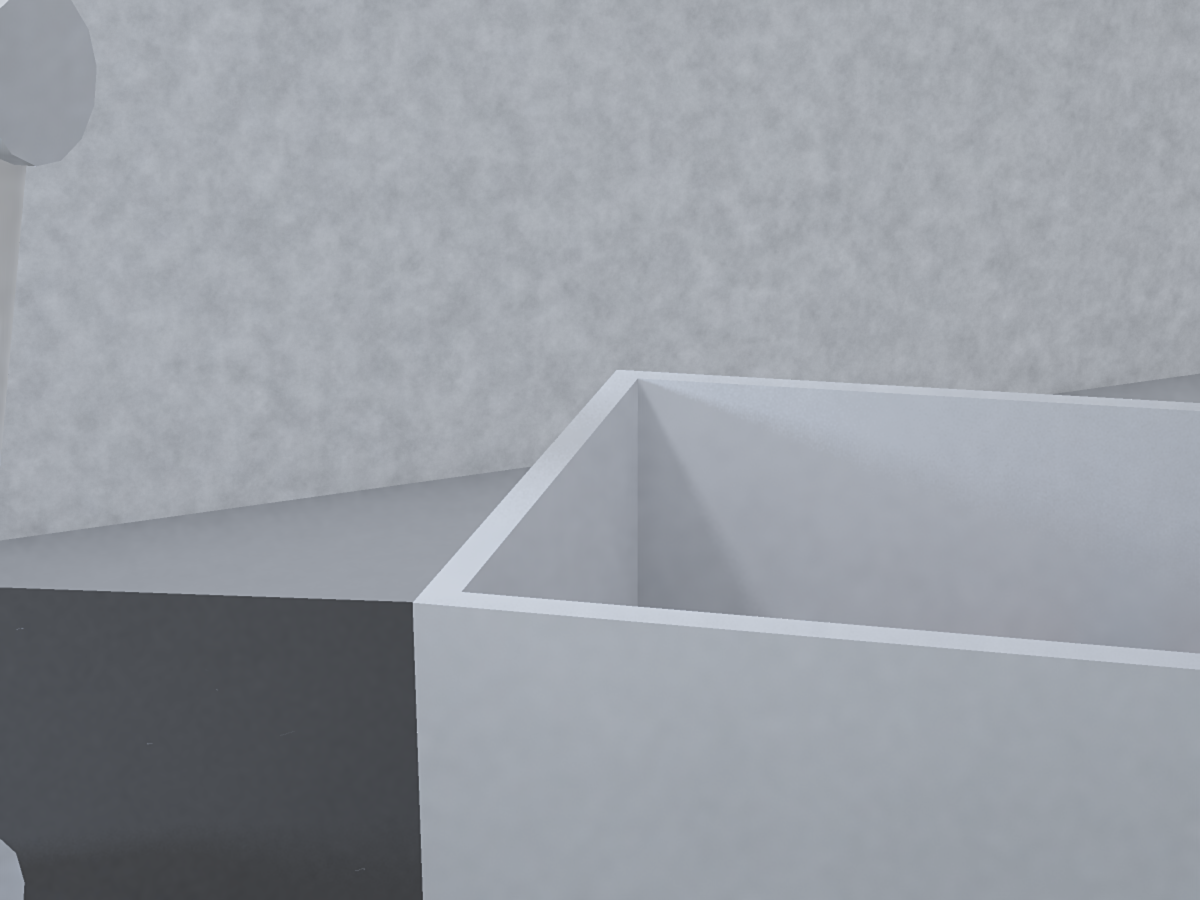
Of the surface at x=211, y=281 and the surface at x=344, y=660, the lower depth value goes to the surface at x=344, y=660.
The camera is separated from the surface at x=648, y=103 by four hundred forty-four centimetres.
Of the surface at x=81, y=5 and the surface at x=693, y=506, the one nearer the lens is the surface at x=693, y=506.
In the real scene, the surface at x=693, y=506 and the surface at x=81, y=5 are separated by three hundred twenty-five centimetres, point to point.
